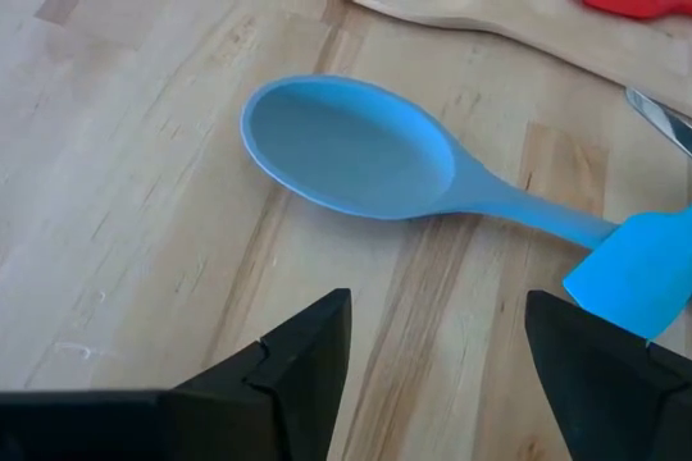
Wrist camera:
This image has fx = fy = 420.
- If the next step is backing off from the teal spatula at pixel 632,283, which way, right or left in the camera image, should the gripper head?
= left
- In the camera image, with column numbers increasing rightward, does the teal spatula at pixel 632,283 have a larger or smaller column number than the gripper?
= larger
